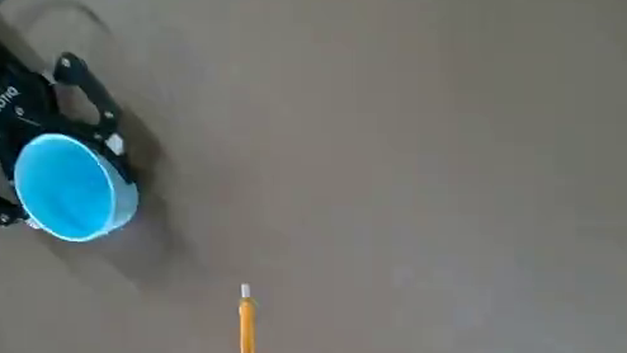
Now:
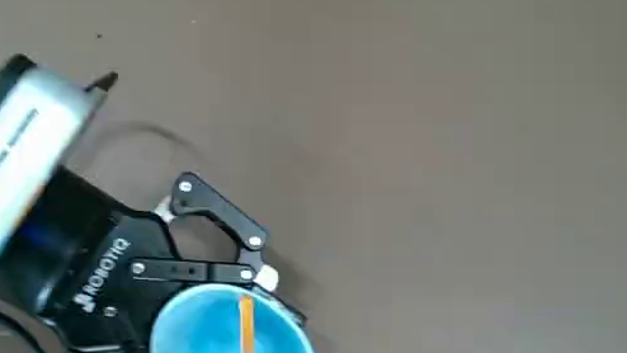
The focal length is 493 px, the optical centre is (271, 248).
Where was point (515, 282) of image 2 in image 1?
[315, 200]
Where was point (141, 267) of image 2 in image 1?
[21, 111]
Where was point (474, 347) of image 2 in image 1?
[270, 236]
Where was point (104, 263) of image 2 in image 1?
out of view
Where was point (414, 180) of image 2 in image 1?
[267, 103]
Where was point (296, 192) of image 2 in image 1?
[177, 88]
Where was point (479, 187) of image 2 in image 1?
[314, 121]
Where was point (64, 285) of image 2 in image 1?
out of view
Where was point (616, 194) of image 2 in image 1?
[415, 156]
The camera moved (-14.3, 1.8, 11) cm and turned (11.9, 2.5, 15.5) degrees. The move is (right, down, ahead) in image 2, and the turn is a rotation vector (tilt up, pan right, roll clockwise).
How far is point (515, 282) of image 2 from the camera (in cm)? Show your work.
Match in image 1: (315, 200)
Lens distortion: small
Corrected for the turn = (315, 200) rotated by (-11.9, -2.5, -15.5) degrees = (293, 294)
Parallax in x = 293 - 515 = -222 px
Pixels from centre = 293 - 271 = 22 px
Depth = (focal length × move right - pixels from centre × move ahead) / parallax = (493 × (-14.3) - 22 × 11) / (-222) = (-7049.9 - 242) / (-222) = -7291.9 / (-222) = 32.8 cm
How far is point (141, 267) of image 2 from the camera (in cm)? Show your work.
Match in image 1: (21, 111)
Lens distortion: small
Corrected for the turn = (21, 111) rotated by (-11.9, -2.5, -15.5) degrees = (-15, 287)
Parallax in x = -15 - 141 = -156 px
Pixels from centre = -15 - 271 = -286 px
Depth = (focal length × move right - pixels from centre × move ahead) / parallax = (493 × (-14.3) - (-286) × 11) / (-156) = (-7049.9 - (-3146)) / (-156) = -3903.9 / (-156) = 25.0 cm
